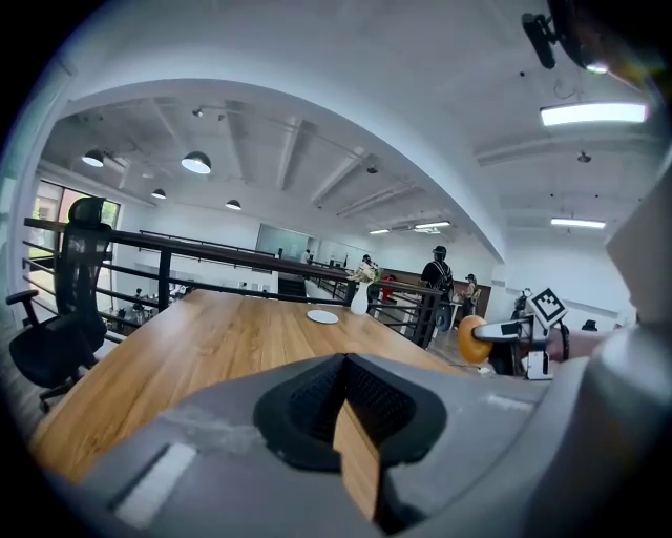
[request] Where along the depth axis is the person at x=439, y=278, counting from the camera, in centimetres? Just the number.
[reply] 219.6
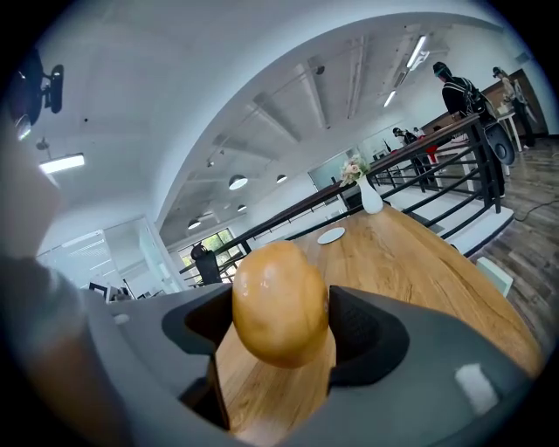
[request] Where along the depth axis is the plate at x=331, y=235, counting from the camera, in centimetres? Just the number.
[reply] 67.8
